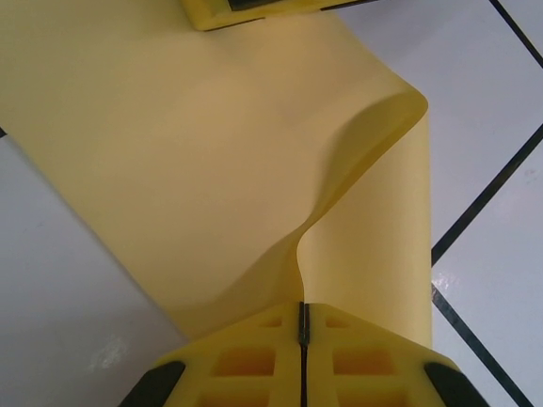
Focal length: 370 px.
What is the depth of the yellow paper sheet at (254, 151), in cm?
10.2
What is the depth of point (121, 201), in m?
0.093
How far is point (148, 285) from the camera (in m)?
0.091
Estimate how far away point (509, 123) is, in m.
0.134
